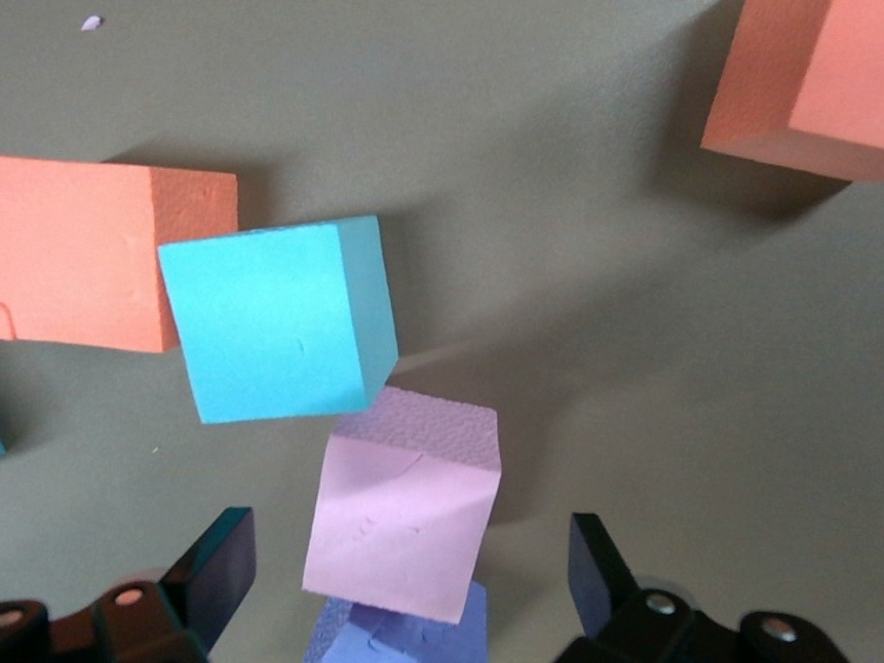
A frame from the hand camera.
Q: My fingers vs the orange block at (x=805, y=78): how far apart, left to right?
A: right: 109 mm
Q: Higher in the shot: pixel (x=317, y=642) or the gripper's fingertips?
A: the gripper's fingertips
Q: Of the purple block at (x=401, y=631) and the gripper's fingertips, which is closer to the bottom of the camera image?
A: the purple block at (x=401, y=631)
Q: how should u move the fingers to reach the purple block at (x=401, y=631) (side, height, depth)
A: left: 8 mm, down: 58 mm and forward: 41 mm
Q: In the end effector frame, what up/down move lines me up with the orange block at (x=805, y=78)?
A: up: 135 mm
